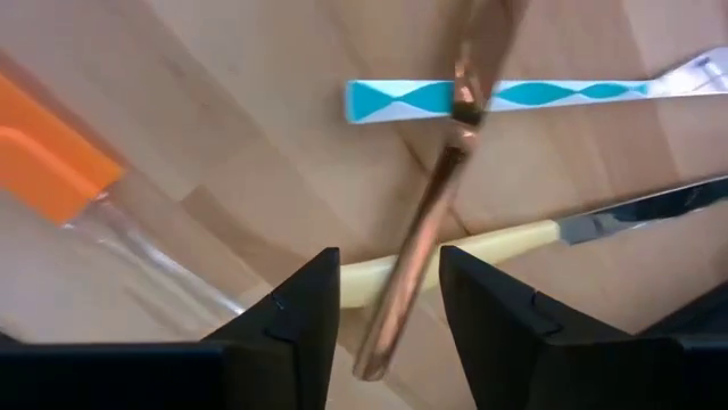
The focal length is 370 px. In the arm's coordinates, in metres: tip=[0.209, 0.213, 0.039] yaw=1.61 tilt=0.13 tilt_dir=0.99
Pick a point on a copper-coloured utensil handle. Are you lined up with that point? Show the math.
Copper-coloured utensil handle: pixel (427, 238)
Going straight down, the gripper lands at: (376, 200)
Error right in the picture ~ 0.019 m
Error up in the picture ~ -0.014 m
Picture right, in the arm's axes = (cos(yaw), sin(yaw)) = (cos(1.61), sin(1.61)) = (-0.039, 0.999)
Picture up, in the arm's axes = (-sin(yaw), cos(yaw)) = (-0.999, -0.039)
Move = error right * picture right + error up * picture up = 0.019 * (-0.039, 0.999) + (-0.014) * (-0.999, -0.039) = (0.013, 0.020) m
New position = tip + move = (0.209, 0.213) + (0.013, 0.020) = (0.222, 0.233) m
Distance to move = sqrt(0.013**2 + 0.020**2) = 0.024 m
Lined up (within 0.02 m)? 0.024 >= 0.02, so no
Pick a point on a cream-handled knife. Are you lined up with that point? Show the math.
Cream-handled knife: pixel (499, 246)
Going straight down, the gripper lands at: (376, 200)
Error right in the picture ~ 0.054 m
Error up in the picture ~ -0.023 m
Picture right, in the arm's axes = (cos(yaw), sin(yaw)) = (cos(1.61), sin(1.61)) = (-0.039, 0.999)
Picture up, in the arm's axes = (-sin(yaw), cos(yaw)) = (-0.999, -0.039)
Move = error right * picture right + error up * picture up = 0.054 * (-0.039, 0.999) + (-0.023) * (-0.999, -0.039) = (0.021, 0.055) m
New position = tip + move = (0.209, 0.213) + (0.021, 0.055) = (0.230, 0.268) m
Distance to move = sqrt(0.021**2 + 0.055**2) = 0.059 m
Lined up (within 0.02 m)? 0.059 >= 0.02, so no
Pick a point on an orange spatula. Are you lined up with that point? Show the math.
Orange spatula: pixel (51, 165)
Going straight down, the gripper lands at: (376, 200)
Error right in the picture ~ -0.112 m
Error up in the picture ~ 0.022 m
Picture right, in the arm's axes = (cos(yaw), sin(yaw)) = (cos(1.61), sin(1.61)) = (-0.039, 0.999)
Picture up, in the arm's axes = (-sin(yaw), cos(yaw)) = (-0.999, -0.039)
Move = error right * picture right + error up * picture up = -0.112 * (-0.039, 0.999) + 0.022 * (-0.999, -0.039) = (-0.018, -0.113) m
New position = tip + move = (0.209, 0.213) + (-0.018, -0.113) = (0.191, 0.100) m
Distance to move = sqrt((-0.018)**2 + (-0.113)**2) = 0.114 m
Lined up (within 0.02 m)? 0.114 >= 0.02, so no
